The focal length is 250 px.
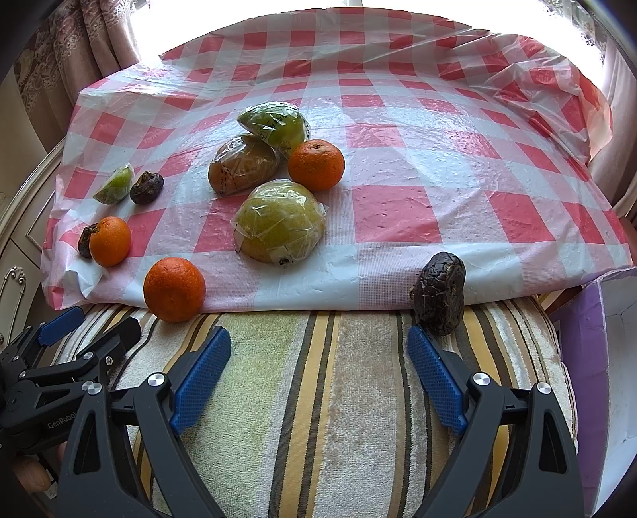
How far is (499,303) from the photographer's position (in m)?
0.122

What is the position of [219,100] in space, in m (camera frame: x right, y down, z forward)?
(-0.197, -0.321, 0.372)

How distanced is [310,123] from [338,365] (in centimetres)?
24.9

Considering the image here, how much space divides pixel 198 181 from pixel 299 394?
0.210m

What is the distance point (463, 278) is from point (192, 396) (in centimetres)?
13.0

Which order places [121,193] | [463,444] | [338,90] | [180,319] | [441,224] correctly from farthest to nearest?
[338,90]
[121,193]
[441,224]
[180,319]
[463,444]

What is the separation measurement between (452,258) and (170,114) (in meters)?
0.490

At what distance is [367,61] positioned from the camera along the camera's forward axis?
0.389 meters

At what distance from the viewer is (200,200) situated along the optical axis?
0.192 m

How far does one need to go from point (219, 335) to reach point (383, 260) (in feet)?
0.317

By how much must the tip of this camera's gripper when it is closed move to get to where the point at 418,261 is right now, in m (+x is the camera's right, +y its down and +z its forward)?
(0.056, -0.038, 0.006)

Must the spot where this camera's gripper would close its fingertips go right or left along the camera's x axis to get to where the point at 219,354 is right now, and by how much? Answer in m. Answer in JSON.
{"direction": "left", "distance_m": 0.048}

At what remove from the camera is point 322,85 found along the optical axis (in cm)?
33.6

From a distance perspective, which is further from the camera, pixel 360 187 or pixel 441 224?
pixel 360 187

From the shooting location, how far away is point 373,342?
11.2 centimetres

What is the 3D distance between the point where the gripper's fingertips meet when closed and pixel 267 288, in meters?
0.039

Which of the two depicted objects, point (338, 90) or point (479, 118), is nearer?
point (479, 118)

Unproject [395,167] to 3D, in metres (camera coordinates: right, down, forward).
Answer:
(0.063, -0.080, 0.186)

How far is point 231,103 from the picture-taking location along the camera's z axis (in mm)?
347

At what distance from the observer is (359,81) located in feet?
1.115

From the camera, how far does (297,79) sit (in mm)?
382

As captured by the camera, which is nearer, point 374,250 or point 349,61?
point 374,250

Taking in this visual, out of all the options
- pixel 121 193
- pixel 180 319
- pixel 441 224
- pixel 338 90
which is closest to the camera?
pixel 180 319

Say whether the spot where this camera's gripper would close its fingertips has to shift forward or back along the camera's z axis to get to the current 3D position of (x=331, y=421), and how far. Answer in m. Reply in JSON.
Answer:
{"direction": "back", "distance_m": 0.044}

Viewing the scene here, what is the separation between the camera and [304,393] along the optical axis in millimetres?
97

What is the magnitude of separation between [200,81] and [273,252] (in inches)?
20.24

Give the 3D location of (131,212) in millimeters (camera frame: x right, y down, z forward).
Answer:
(-205, -56, 205)
